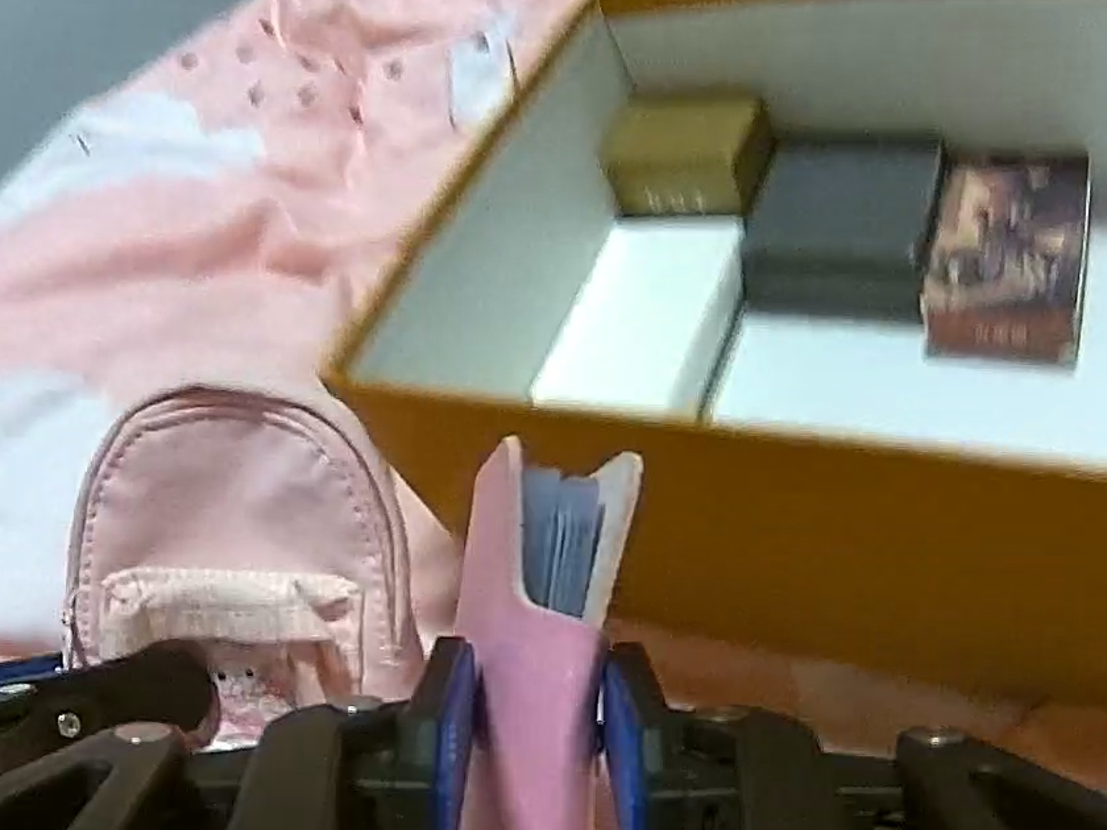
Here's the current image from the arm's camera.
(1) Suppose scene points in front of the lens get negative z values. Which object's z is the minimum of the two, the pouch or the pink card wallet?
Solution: the pouch
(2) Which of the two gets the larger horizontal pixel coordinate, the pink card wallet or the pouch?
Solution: the pink card wallet
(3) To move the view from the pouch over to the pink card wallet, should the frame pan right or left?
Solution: right
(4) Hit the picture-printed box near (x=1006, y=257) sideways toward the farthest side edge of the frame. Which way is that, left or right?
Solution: left
